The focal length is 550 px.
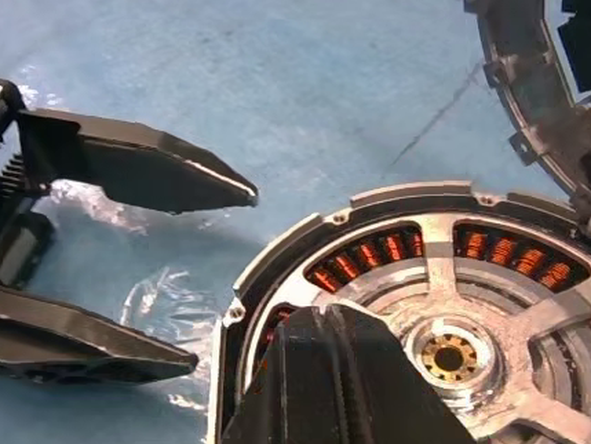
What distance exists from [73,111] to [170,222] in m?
0.083

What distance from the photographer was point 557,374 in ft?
0.338

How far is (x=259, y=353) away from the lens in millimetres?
106

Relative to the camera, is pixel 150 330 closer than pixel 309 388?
No

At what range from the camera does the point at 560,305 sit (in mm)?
111

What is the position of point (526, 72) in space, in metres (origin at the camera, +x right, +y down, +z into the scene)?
(0.047, -0.031, 0.116)

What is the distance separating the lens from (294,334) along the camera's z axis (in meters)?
0.081

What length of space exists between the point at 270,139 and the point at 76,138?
0.067 meters

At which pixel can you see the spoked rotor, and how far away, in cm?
[543,386], 10.2 cm

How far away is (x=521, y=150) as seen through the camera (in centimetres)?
12.3

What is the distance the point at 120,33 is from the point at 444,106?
0.155 metres

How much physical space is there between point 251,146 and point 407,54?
0.245 feet

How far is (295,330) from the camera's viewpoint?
0.269ft

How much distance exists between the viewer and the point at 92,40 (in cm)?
25.6

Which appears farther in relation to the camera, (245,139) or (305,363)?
(245,139)

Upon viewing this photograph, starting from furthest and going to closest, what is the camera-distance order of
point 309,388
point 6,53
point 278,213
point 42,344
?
point 6,53, point 278,213, point 42,344, point 309,388

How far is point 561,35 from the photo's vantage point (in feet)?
0.357

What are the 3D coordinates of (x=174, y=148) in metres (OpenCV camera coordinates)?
(-0.035, -0.021, 0.155)
